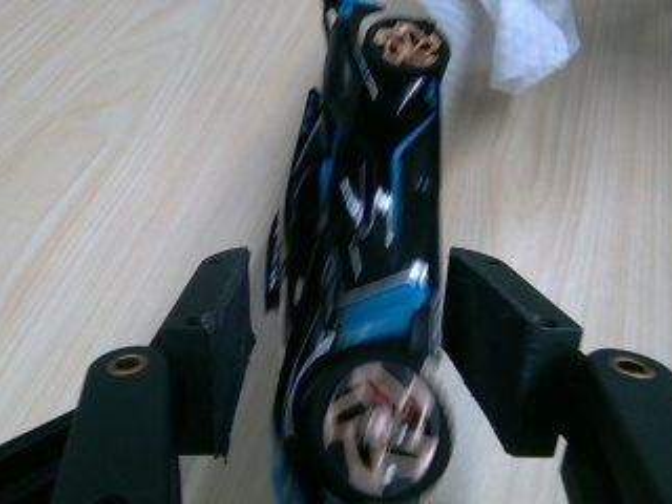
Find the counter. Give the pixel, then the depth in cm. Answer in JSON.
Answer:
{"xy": [53, 158], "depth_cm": 16.9}

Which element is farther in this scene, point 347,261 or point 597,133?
point 597,133

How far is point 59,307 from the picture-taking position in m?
0.140

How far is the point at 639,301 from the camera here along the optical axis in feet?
0.509

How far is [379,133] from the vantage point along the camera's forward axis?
83 millimetres

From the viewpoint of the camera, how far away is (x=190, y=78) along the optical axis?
0.194 meters

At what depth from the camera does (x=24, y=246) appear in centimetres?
14.9

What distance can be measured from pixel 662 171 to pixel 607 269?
5.7cm

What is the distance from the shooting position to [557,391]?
6.9cm

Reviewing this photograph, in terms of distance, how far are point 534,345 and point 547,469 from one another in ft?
0.261

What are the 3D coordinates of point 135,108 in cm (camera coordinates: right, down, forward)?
(-8.3, -6.0, 18.4)

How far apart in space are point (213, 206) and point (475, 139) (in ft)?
0.351

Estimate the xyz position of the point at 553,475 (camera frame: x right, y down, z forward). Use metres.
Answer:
(0.058, 0.060, 0.125)

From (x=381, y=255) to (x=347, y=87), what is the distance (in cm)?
3.3

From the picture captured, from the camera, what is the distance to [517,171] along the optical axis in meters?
0.179

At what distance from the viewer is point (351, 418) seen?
2.87 inches

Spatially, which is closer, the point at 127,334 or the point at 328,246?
the point at 328,246

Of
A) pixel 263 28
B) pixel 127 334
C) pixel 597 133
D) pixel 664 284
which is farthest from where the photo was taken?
pixel 263 28
